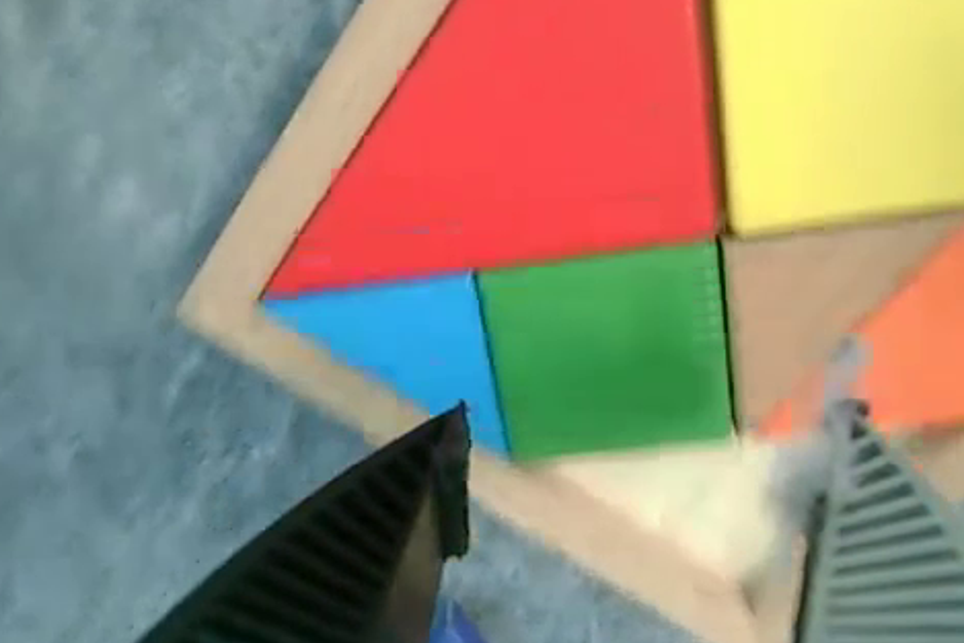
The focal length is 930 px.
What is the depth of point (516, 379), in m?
0.144
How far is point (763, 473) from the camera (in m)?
0.157
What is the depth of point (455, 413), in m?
0.123
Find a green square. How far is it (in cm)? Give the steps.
Pixel: (607, 342)
Opposite edges: (495, 364), (723, 338)
Apparent span = √((723 - 495)² + (364 - 338)²) = 229 px
Physical span ≈ 3.5 cm
Depth = focal length · physical span / apparent span = 930 · 3.5 / 229 = 14.2 cm
